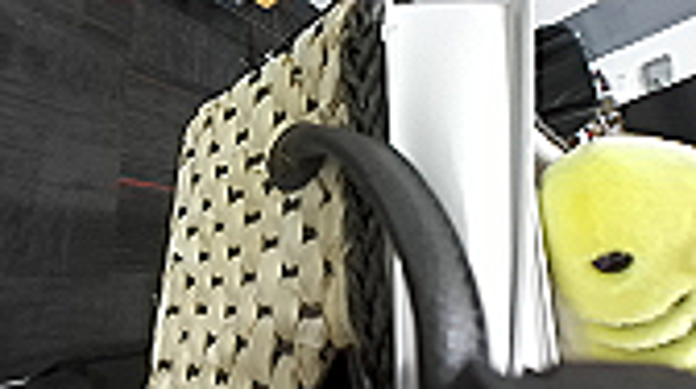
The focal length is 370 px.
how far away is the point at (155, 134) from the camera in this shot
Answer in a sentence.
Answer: It's roughly 98.2 centimetres from the lens.
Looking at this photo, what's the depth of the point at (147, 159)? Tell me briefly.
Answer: Roughly 95.1 centimetres.
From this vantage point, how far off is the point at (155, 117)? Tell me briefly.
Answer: Depth: 99.4 centimetres.
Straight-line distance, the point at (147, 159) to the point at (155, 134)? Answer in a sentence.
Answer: I'd say 7.6 centimetres.
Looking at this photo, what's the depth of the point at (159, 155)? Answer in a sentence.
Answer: I'd say 97.7 centimetres.
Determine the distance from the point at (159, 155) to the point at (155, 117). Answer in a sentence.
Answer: My estimate is 10.6 centimetres.
